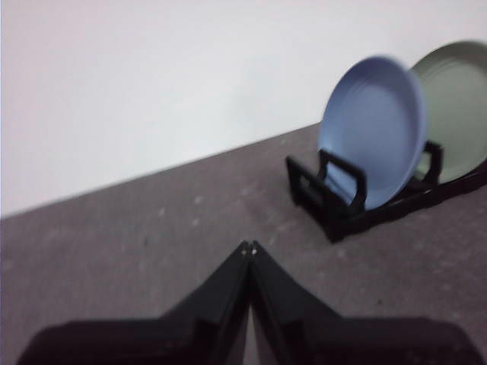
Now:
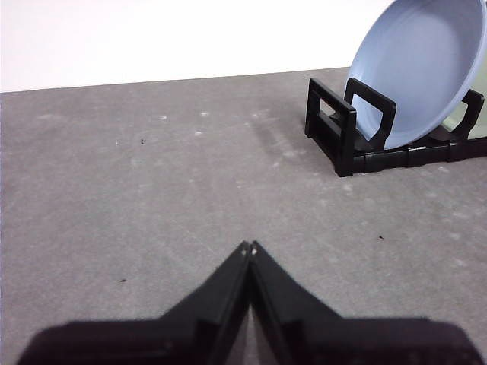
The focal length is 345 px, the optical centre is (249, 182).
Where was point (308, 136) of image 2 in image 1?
[296, 204]
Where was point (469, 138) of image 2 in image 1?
[440, 183]
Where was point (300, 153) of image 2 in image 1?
[292, 225]
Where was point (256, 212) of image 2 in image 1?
hidden
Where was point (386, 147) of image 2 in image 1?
[367, 209]
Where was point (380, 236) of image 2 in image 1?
[379, 302]
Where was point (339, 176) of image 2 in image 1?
[332, 242]
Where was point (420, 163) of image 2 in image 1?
[402, 214]
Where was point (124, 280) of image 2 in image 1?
out of view
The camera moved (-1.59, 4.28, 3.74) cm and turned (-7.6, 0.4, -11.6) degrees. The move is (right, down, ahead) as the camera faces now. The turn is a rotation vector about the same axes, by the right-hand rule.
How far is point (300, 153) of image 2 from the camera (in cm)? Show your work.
In image 1: (292, 225)
Lens distortion: small
Corrected for the turn = (292, 225) rotated by (7.6, -0.4, 11.6) degrees = (284, 187)
Disparity in y = 187 - 153 = 34 px
Pixels from centre = 187 - 182 = 5 px
Depth = (focal length × move down - pixels from centre × move ahead) / disparity = (345 × 4.28 - 5 × 3.74) / 34 = (1476.6 - 18.7) / 34 = 1457.9 / 34 = 42.9 cm
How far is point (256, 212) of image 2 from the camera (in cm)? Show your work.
In image 1: hidden, so can't triangulate
Estimated depth ≈ 33.7 cm
